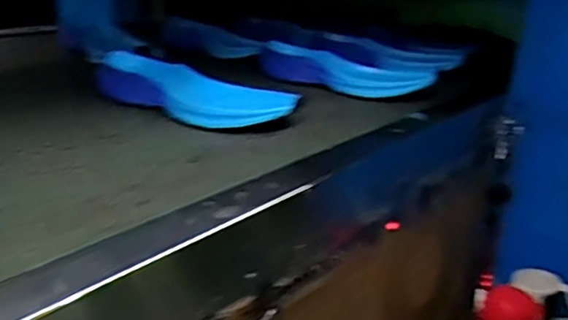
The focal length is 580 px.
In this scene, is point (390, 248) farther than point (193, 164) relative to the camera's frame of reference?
Yes

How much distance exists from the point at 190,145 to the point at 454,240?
1.454 ft

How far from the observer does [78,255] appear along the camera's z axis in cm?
36.1

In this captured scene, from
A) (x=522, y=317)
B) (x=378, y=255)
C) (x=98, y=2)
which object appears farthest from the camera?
(x=98, y=2)

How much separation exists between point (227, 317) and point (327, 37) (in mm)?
685

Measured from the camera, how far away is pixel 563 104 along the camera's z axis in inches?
31.20

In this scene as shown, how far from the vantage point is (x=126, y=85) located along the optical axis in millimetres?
648

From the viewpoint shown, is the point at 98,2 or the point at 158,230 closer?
the point at 158,230

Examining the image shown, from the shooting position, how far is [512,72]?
0.87 metres

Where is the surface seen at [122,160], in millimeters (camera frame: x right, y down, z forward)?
(-140, 0, 502)

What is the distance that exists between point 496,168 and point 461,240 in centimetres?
12.4

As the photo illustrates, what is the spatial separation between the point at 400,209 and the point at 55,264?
0.42 meters

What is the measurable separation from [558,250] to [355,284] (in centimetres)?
49.1

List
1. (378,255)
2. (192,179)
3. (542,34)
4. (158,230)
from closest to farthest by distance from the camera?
(158,230) → (192,179) → (378,255) → (542,34)

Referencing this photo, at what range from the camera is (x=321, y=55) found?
83.0 cm

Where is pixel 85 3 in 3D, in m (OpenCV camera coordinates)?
(-0.483, -0.382, 1.413)

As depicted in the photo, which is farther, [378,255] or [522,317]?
[522,317]

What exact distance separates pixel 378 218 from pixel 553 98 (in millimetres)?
350

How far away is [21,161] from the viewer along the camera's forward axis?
0.49 m

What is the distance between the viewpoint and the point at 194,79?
663 millimetres

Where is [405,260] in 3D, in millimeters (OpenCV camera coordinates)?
(145, 120, 692)

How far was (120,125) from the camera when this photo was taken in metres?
0.59

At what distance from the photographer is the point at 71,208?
0.41 m
